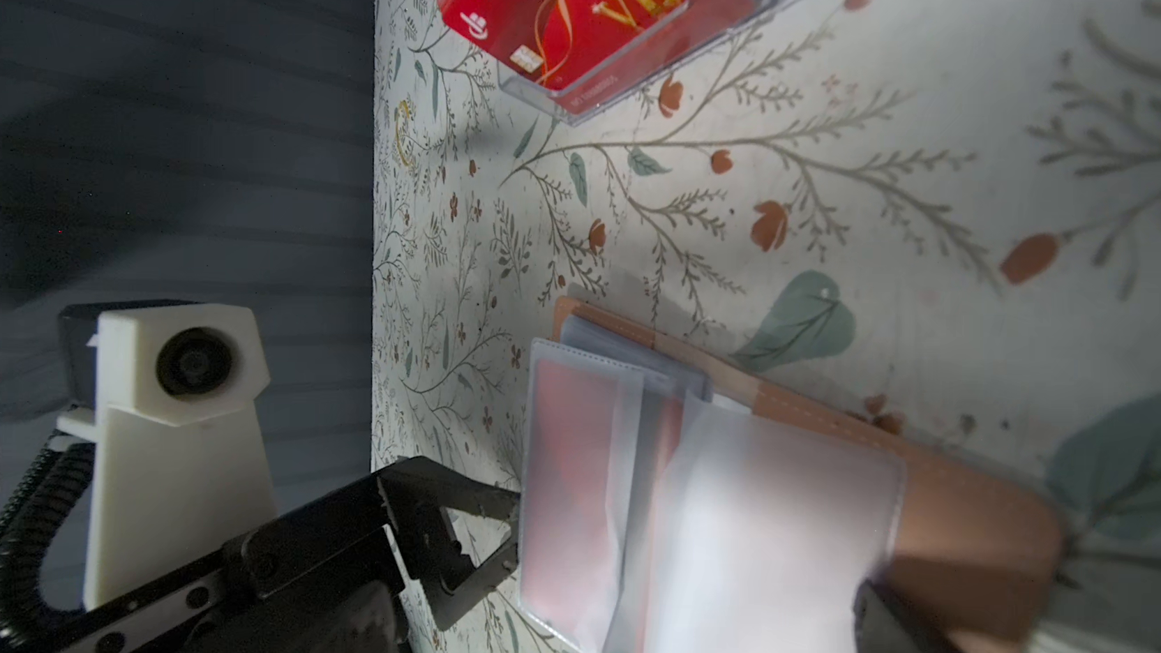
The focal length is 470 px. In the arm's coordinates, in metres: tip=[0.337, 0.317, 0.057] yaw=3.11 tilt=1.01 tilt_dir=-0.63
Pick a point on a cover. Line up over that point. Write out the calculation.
Cover: pixel (979, 515)
Spot straight below the gripper: (731, 565)
Offset right in the picture ≈ 0.048 m
Offset up in the picture ≈ 0.022 m
Picture right, in the arm's axes = (cos(yaw), sin(yaw)) = (cos(3.11), sin(3.11)) = (-1.000, 0.032)
Picture up, in the arm's axes = (-sin(yaw), cos(yaw)) = (-0.032, -1.000)
Move = offset right × picture right + offset up × picture up = 0.048 × (-1.000, 0.032) + 0.022 × (-0.032, -1.000) = (-0.049, -0.020) m
Target = tip + move = (0.337, 0.317) + (-0.049, -0.020) = (0.288, 0.297) m
Distance to move = √((-0.049)² + (-0.020)²) = 0.053 m
Lined up before the move (within 0.02 m)? 0.053 ≥ 0.02, so no
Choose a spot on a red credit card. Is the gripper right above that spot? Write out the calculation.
Red credit card: pixel (566, 487)
Spot straight below the gripper: (731, 565)
Offset right in the picture ≈ -0.057 m
Offset up in the picture ≈ 0.008 m
Picture right, in the arm's axes = (cos(yaw), sin(yaw)) = (cos(3.11), sin(3.11)) = (-1.000, 0.032)
Picture up, in the arm's axes = (-sin(yaw), cos(yaw)) = (-0.032, -1.000)
Move = offset right × picture right + offset up × picture up = -0.057 × (-1.000, 0.032) + 0.008 × (-0.032, -1.000) = (0.057, -0.010) m
Target = tip + move = (0.337, 0.317) + (0.057, -0.010) = (0.394, 0.307) m
Distance to move = √(0.057² + (-0.010)²) = 0.058 m
Lined up (within 0.02 m)? 0.058 ≥ 0.02, so no
